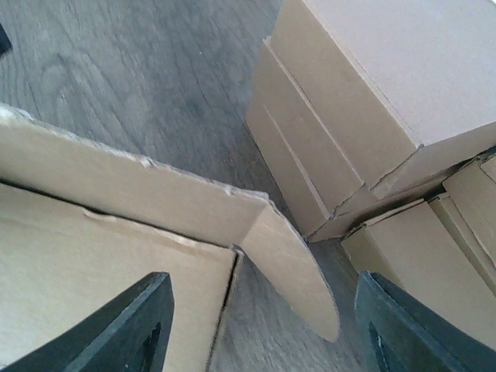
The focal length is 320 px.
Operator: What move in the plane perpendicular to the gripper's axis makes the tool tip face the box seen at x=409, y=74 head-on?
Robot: 4.4 inches to the right, then 1.5 inches up
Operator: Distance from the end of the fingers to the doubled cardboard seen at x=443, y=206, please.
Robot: 13.5 inches
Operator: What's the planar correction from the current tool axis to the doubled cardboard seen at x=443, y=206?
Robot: 8.2 inches to the right, then 4.5 inches down
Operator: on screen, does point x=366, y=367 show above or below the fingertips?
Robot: below
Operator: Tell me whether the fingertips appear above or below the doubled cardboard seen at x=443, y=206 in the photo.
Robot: below
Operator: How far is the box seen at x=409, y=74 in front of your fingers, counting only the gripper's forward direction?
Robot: 7.2 inches
